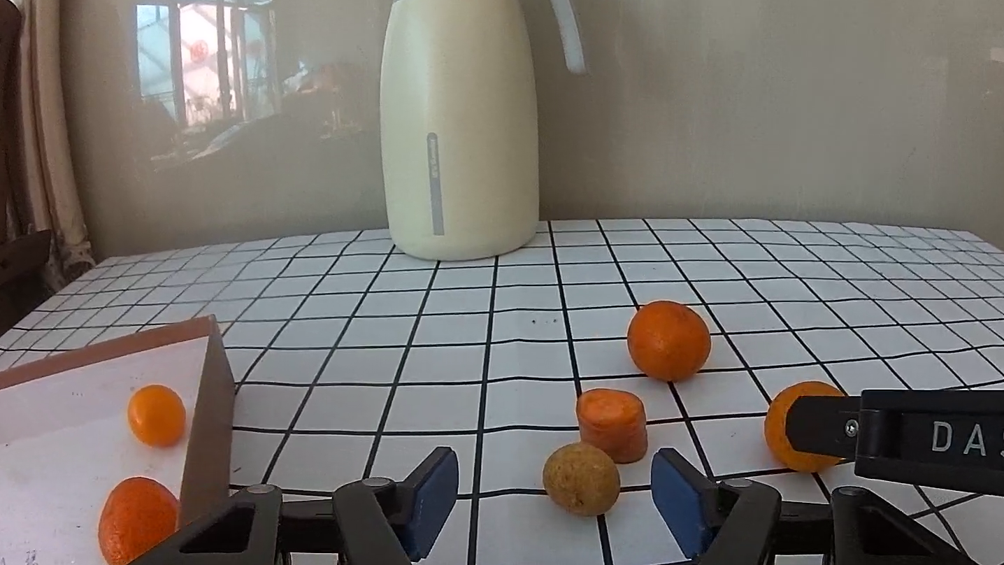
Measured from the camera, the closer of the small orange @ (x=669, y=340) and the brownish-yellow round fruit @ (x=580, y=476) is the brownish-yellow round fruit.
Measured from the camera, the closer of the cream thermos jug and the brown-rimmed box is the brown-rimmed box.
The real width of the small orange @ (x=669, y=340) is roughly forty-two millimetres.
